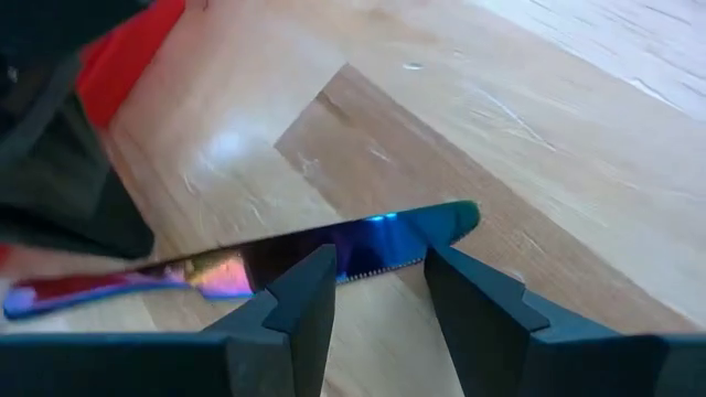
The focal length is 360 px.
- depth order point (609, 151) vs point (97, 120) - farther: point (97, 120)
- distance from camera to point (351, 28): 13.7 cm
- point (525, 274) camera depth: 10.0 cm
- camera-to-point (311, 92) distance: 13.8 cm
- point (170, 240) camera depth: 14.8 cm
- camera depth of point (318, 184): 13.0 cm
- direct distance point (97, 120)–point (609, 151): 20.8 cm
